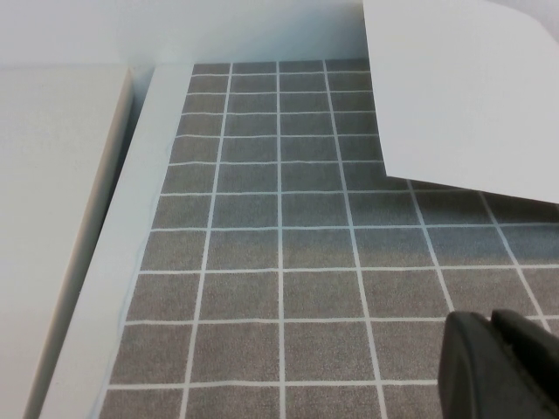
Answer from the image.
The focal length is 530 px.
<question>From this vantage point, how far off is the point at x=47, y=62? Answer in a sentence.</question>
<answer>It's roughly 56.1 centimeters from the lens.</answer>
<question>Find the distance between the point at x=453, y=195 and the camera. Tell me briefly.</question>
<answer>Depth: 38.5 centimeters.</answer>
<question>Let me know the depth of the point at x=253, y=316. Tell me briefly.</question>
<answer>30.5 centimeters.</answer>
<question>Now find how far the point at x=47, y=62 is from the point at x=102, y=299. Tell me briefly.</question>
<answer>35.0 centimeters or so.</answer>
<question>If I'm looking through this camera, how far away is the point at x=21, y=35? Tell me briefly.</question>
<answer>53.9 centimeters or so.</answer>
